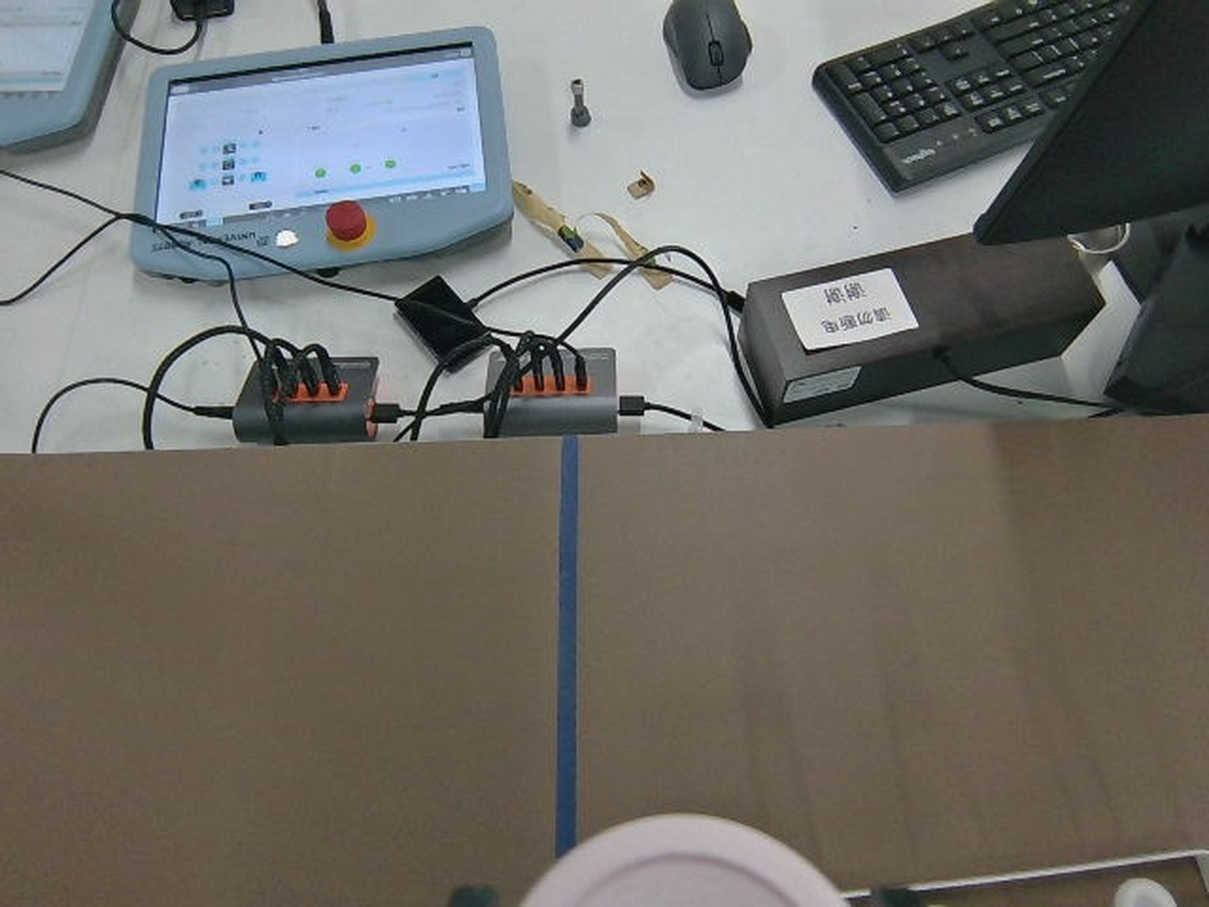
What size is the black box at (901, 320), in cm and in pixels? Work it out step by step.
Actual size: about 23.7 cm
Edges: (745, 357), (1089, 277)
Size in the image = sqrt((1089 - 745)^2 + (357 - 277)^2) = 353 px
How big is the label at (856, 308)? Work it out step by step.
Actual size: about 7.8 cm
Edges: (794, 324), (904, 296)
Size in the image = sqrt((904 - 794)^2 + (324 - 296)^2) = 114 px
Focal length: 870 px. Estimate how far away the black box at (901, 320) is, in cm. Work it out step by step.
Distance from the camera = focal length * actual size / size in the image = 870 * 23.7 / 353 = 58.4 cm
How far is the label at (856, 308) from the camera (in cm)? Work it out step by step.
Distance from the camera = focal length * actual size / size in the image = 870 * 7.8 / 114 = 59.5 cm
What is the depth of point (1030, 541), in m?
0.483
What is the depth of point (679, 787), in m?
0.435
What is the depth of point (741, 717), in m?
0.448
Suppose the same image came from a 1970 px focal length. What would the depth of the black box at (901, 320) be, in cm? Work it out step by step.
Distance from the camera = focal length * actual size / size in the image = 1970 * 23.7 / 353 = 132.3 cm
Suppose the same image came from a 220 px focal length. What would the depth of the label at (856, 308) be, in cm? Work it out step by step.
Distance from the camera = focal length * actual size / size in the image = 220 * 7.8 / 114 = 15.1 cm
